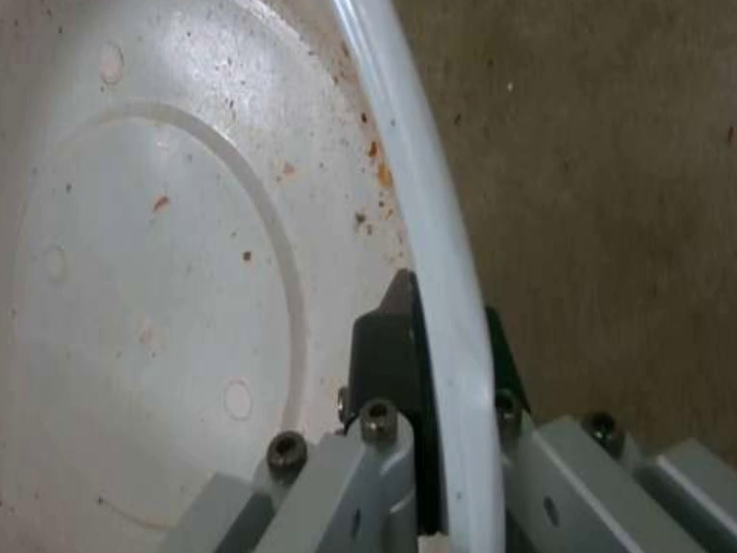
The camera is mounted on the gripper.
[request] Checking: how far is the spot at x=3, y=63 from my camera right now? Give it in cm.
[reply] The camera is 16.7 cm from the spot at x=3, y=63.
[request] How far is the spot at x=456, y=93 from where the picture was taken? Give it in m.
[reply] Somewhere near 0.737 m.
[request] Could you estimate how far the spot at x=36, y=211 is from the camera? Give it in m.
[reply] Somewhere near 0.180 m.
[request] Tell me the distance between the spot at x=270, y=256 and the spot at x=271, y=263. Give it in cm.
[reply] Estimated: 0.2 cm.
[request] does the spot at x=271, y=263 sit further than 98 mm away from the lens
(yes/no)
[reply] yes
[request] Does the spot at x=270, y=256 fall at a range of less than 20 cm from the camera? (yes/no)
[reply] yes
